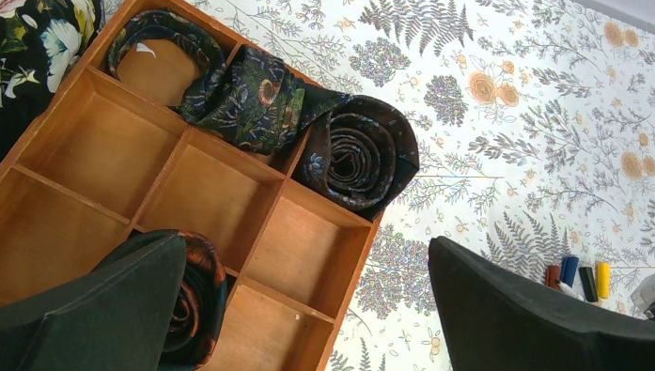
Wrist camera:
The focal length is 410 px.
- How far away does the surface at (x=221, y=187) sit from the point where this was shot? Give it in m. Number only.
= 0.343
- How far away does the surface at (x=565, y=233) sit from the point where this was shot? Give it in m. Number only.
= 0.493
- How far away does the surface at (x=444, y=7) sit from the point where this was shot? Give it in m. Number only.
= 0.491
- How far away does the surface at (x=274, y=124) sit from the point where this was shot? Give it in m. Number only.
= 0.313
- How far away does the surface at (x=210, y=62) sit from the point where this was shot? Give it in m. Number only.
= 0.327
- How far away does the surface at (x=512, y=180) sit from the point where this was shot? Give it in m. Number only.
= 0.477
